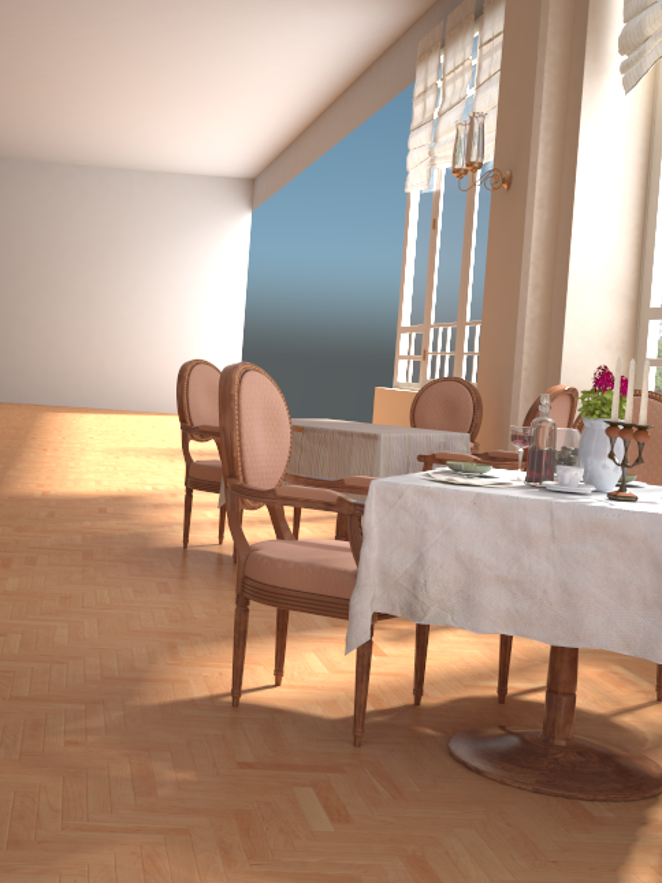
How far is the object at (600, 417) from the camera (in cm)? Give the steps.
Opposite edges: (603, 364), (598, 491)
Actual span ≈ 30.4 cm
Apparent span = sqrt((603 - 598)^2 + (491 - 364)^2) = 127 px
Focal length ≈ 1210 px
Depth = focal length * actual span / apparent span = 1210 * 30.4 / 127 = 289.6 cm
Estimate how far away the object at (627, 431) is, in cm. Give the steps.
Opposite edges: (633, 360), (620, 501)
Actual span ≈ 31.8 cm
Apparent span = sqrt((633 - 620)^2 + (501 - 360)^2) = 142 px
Depth = focal length * actual span / apparent span = 1210 * 31.8 / 142 = 271.0 cm
